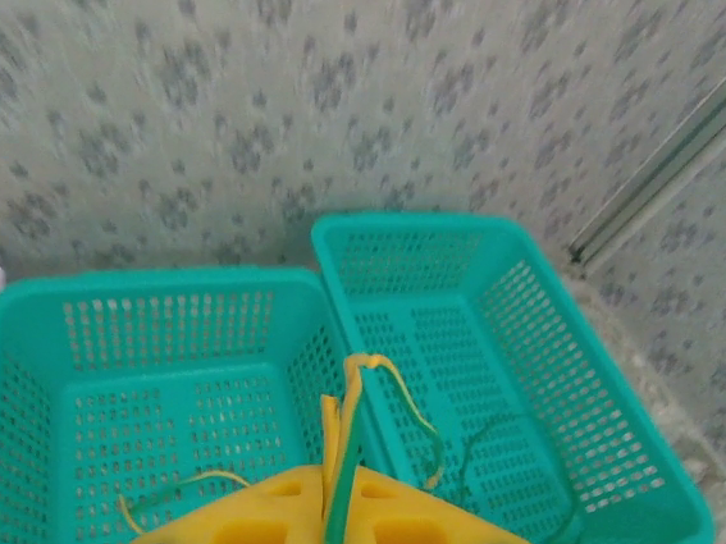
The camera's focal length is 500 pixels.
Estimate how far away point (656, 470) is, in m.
0.427
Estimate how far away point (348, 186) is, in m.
0.497
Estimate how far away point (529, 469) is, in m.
0.495
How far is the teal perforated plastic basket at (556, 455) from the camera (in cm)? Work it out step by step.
Actual size ≈ 17.4 cm
Opposite edges: (442, 432), (593, 333)
Apparent size = √((593 - 442)² + (432 - 333)²) = 181 px
Depth = focal length × actual size / apparent size = 500 × 17.4 / 181 = 48.1 cm
